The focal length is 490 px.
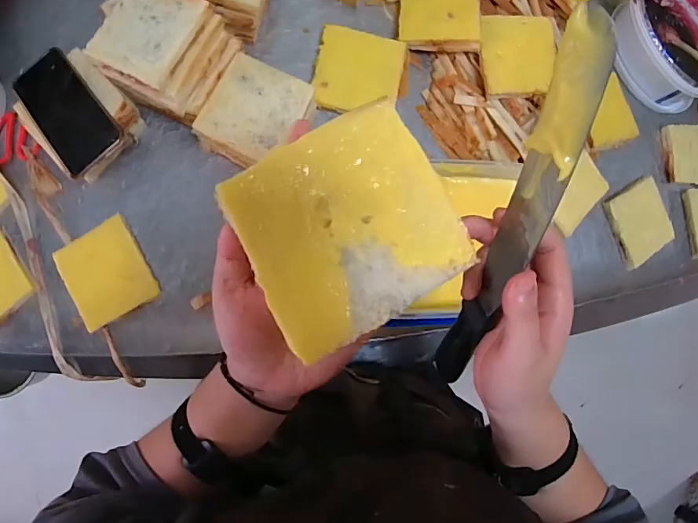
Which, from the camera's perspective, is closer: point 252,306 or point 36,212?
point 252,306

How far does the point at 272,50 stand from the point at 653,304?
0.663m

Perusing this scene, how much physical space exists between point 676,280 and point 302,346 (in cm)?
67.2

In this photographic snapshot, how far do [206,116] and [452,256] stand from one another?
368 millimetres

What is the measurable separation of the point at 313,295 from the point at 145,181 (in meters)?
0.401

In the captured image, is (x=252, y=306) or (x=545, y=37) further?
(x=545, y=37)

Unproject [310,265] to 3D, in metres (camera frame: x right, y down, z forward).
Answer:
(-0.020, 0.002, 0.250)

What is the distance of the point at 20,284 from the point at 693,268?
99.1 centimetres

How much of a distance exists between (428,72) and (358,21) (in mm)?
118

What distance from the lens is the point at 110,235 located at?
1.679 ft

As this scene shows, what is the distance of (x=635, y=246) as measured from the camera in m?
0.620

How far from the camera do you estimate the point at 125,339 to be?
53.6cm

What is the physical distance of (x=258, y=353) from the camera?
0.280 metres

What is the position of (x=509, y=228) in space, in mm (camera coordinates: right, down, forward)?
(87, -16, 251)

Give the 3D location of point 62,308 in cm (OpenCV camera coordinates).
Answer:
(-35.8, 7.0, 53.5)

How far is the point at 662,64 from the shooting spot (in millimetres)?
559

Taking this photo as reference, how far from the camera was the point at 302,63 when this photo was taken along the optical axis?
0.581m

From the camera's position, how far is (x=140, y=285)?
1.715ft

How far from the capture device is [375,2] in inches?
23.74

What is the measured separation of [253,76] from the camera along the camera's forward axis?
20.01 inches
